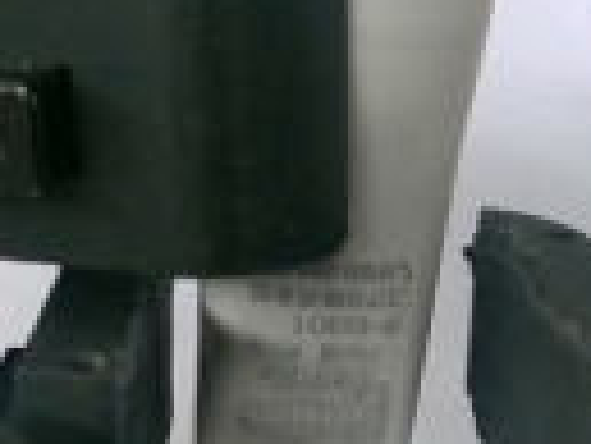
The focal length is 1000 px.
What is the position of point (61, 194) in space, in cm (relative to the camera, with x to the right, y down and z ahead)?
(-1.4, -0.2, 6.1)

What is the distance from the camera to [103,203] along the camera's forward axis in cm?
6.0

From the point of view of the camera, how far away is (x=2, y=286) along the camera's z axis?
362 millimetres

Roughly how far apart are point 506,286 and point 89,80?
0.209 feet

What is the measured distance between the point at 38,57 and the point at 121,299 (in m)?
0.04

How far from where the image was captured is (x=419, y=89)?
0.06 metres

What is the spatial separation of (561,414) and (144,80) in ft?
0.19

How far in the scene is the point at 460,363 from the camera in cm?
23.7

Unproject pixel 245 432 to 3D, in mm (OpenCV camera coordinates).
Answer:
(-4, 15, 73)

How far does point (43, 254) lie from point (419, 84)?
0.086 feet

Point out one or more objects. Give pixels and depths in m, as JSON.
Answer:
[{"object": "tube", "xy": [359, 98], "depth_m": 0.062}]

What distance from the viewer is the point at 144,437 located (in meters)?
0.09

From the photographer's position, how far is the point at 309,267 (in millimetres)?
67

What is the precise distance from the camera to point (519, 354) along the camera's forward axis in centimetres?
10.4

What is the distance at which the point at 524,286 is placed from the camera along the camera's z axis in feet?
0.34
